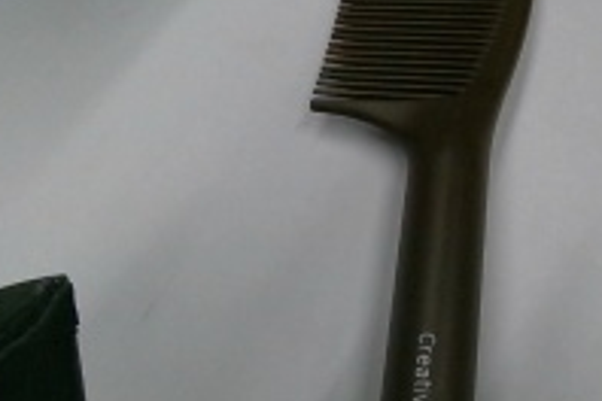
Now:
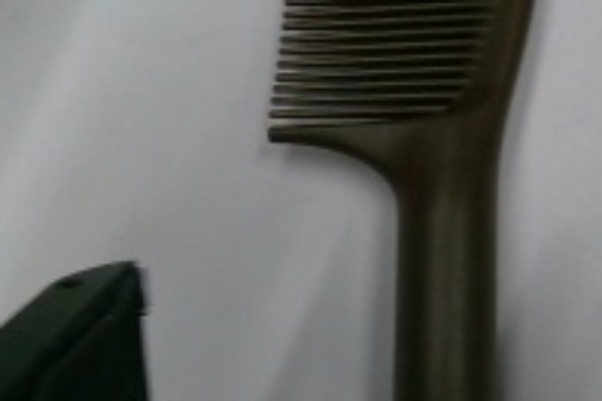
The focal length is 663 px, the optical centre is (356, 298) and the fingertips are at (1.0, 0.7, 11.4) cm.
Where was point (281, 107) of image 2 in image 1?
[323, 85]
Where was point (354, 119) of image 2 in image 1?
[381, 92]
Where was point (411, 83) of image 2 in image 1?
[430, 63]
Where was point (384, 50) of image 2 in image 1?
[411, 35]
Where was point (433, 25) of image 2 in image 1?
[451, 16]
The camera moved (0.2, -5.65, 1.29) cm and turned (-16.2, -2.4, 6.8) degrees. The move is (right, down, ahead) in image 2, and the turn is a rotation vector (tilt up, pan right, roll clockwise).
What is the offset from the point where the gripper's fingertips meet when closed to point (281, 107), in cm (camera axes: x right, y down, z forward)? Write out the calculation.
In image 1: (323, 85)
Lens distortion: small
With the camera's turn undone = (323, 85) rotated by (16.2, 2.4, -6.8) degrees = (307, -143)
Disparity in y = -143 − 107 = -250 px
Pixels from centre = -143 − 298 = -441 px
Depth = (focal length × move down − pixels from centre × move ahead) ÷ disparity = (663 × (-5.65) − (-441) × 1.29) ÷ (-250) = (-3745.95 − (-568.89)) ÷ (-250) = -3177.06 ÷ (-250) = 12.7 cm
Right of the camera = (x − centre x) × depth ÷ focal length = (281 − 356) × 12.7 ÷ 663 = -1.4 cm
Down from the camera = (y − centre y) × depth ÷ focal length = (107 − 298) × 12.7 ÷ 663 = -3.7 cm
Offset = (right, down, depth) − fingertips = (-1.4, -3.7, 12.7) − (1.0, 0.7, 11.4) = (-2.4, -4.4, 1.3) cm
Would the fingertips close on that exact spot? no
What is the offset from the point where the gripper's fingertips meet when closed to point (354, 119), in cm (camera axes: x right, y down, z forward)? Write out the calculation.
In image 1: (381, 92)
Lens distortion: small
With the camera's turn undone = (381, 92) rotated by (16.2, 2.4, -6.8) degrees = (374, -144)
Disparity in y = -144 − 119 = -263 px
Pixels from centre = -144 − 298 = -442 px
Depth = (focal length × move down − pixels from centre × move ahead) ÷ disparity = (663 × (-5.65) − (-442) × 1.29) ÷ (-263) = (-3745.95 − (-570.18)) ÷ (-263) = -3175.77 ÷ (-263) = 12.1 cm
Right of the camera = (x − centre x) × depth ÷ focal length = (354 − 356) × 12.1 ÷ 663 = 0.0 cm
Down from the camera = (y − centre y) × depth ÷ focal length = (119 − 298) × 12.1 ÷ 663 = -3.3 cm
Offset = (right, down, depth) − fingertips = (0.0, -3.3, 12.1) − (1.0, 0.7, 11.4) = (-1.0, -4.0, 0.7) cm
Would the fingertips close on that exact spot? no
